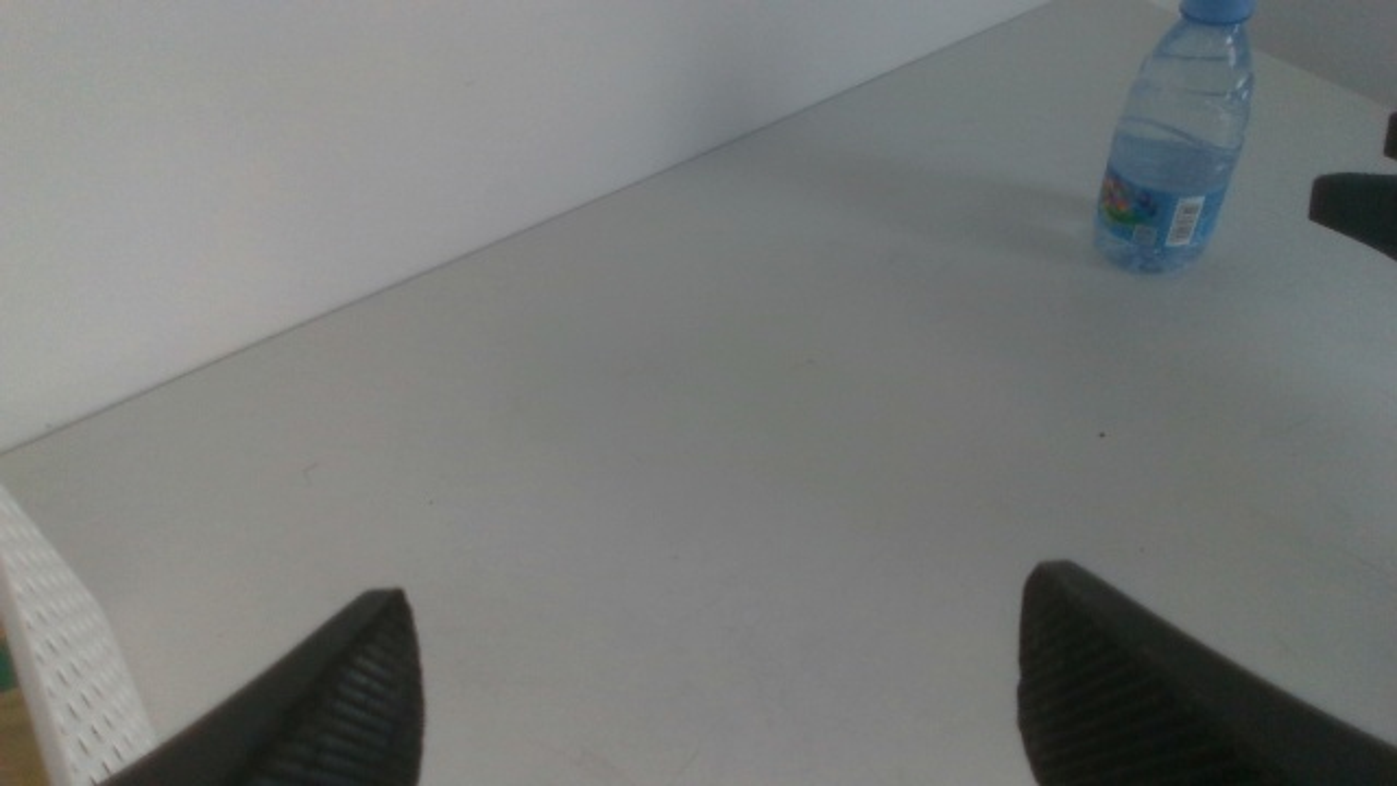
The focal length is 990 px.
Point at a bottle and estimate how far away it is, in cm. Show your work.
Position in the image: (1173, 143)
Opposite edges: (1123, 112), (1241, 152)
Apparent size = sqrt((1241 - 1123)**2 + (152 - 112)**2) = 125 px
Real size ~ 6.2 cm
Distance from the camera = focal length * real size / apparent size = 990 * 6.2 / 125 = 49.1 cm
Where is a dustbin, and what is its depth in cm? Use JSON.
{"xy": [53, 634], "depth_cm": 36.9}
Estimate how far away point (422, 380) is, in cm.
57.4
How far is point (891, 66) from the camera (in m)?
0.774
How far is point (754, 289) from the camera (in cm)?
60.2
